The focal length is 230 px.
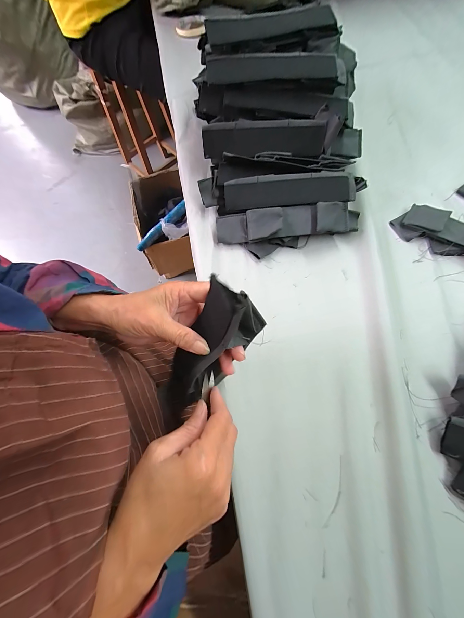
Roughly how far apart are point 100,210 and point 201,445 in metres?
1.615

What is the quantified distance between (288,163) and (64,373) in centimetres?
38.5

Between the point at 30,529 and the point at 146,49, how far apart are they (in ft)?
3.812

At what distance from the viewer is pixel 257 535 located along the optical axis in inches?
10.26

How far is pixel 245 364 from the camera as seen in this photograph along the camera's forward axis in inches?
13.32

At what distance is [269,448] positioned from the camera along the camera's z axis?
0.975ft

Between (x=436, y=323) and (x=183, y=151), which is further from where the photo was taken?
(x=183, y=151)

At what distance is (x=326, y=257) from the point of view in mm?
365

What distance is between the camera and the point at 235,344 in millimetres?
227

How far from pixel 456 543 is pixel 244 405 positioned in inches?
10.09

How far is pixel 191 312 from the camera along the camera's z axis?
249 millimetres

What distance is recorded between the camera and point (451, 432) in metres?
0.265

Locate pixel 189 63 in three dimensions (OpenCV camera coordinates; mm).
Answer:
(-122, -697, 663)

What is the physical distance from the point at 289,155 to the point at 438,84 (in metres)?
0.448

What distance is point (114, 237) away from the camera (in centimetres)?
145.9

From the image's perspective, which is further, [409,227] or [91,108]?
[91,108]

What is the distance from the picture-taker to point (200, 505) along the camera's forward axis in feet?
0.576

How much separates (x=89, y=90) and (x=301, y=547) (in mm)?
1923

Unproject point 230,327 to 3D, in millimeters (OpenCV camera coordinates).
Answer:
(-1, 16, 200)

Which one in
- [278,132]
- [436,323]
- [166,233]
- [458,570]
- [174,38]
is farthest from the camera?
[166,233]

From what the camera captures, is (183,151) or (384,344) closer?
(384,344)

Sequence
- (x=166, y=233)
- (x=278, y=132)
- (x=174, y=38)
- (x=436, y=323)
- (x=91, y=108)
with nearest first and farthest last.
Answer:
1. (x=436, y=323)
2. (x=278, y=132)
3. (x=174, y=38)
4. (x=166, y=233)
5. (x=91, y=108)

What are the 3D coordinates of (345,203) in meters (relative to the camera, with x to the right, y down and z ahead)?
(0.172, -0.160, 0.355)
